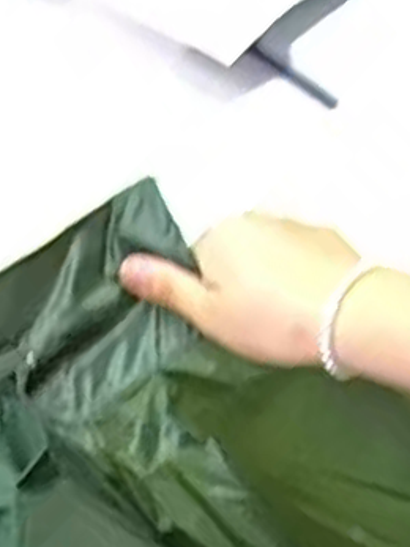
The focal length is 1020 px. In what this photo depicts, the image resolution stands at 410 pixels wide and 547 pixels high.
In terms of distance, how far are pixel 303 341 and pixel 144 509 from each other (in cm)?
9.9

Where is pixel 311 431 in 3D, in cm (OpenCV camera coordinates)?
(5.0, 7.4, 49.5)

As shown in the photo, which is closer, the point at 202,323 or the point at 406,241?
the point at 202,323

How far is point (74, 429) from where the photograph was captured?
449mm

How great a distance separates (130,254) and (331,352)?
0.363 ft

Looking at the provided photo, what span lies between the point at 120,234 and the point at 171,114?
0.435 meters

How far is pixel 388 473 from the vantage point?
0.489m

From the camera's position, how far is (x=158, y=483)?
0.442 m

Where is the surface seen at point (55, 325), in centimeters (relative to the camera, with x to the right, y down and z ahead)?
(-6.8, 2.4, 46.2)

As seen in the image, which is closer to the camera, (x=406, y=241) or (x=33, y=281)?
(x=33, y=281)

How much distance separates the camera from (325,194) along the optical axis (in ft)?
2.944

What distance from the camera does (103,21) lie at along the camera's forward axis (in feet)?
2.918

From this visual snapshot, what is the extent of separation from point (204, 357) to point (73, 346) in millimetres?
61

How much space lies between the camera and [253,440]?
49.6 centimetres

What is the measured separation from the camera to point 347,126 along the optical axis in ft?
2.794

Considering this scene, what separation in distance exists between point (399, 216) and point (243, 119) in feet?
0.515

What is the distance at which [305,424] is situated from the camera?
1.627 feet

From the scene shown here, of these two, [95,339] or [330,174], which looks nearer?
[95,339]

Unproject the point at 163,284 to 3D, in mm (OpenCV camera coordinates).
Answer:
(-20, 5, 486)

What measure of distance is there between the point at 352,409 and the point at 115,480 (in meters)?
0.122

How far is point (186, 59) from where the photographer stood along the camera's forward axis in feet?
2.902
